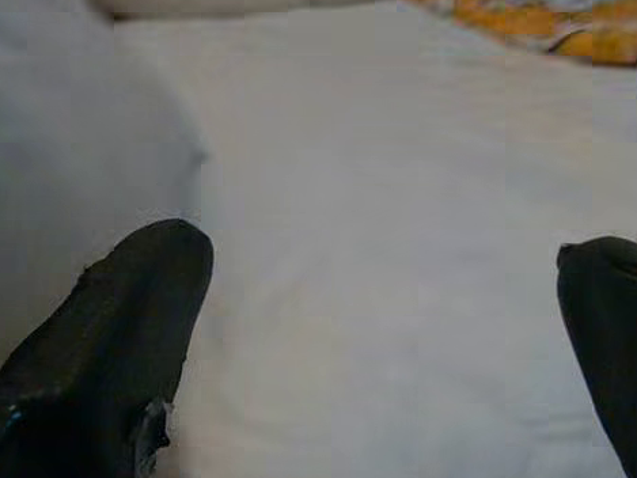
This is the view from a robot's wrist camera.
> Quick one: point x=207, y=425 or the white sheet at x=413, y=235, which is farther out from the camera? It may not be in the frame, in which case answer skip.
The white sheet at x=413, y=235.
